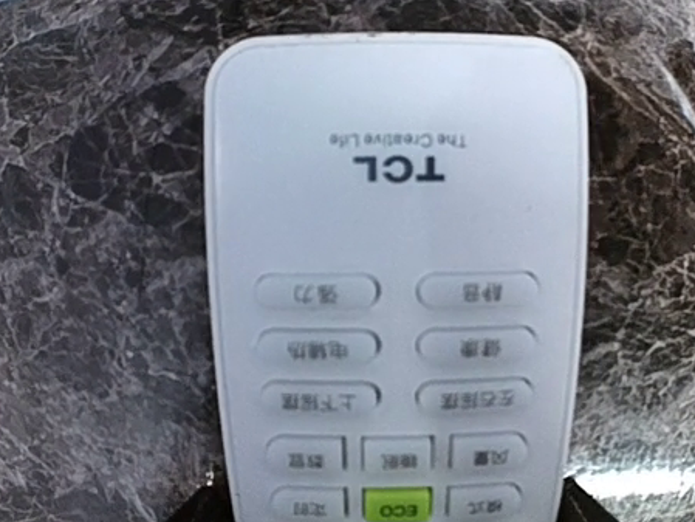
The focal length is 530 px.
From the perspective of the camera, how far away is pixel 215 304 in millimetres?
76

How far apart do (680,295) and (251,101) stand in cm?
8.3

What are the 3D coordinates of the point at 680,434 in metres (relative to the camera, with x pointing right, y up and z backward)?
(0.068, -0.037, -0.091)

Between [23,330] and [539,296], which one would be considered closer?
[539,296]

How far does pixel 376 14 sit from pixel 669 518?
121mm

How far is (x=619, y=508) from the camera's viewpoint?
0.095 meters

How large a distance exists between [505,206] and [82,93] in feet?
0.252

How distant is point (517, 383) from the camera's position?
7.4 centimetres

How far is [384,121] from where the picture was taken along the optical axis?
0.227 feet

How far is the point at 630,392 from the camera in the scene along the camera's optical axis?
0.297ft

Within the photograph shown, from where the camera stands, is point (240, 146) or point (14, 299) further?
point (14, 299)

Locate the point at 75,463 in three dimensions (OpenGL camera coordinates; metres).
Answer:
(-0.060, -0.045, -0.100)

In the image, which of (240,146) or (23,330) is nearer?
(240,146)

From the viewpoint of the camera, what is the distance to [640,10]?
0.079m

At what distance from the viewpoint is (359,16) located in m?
0.083

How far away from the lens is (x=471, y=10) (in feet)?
0.266

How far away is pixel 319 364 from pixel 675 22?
0.088m

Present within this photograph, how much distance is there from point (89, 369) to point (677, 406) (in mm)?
118

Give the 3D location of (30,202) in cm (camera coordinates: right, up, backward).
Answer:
(-6.3, 1.1, -9.2)

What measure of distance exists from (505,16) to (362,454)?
75mm

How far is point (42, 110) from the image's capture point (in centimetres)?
8.8
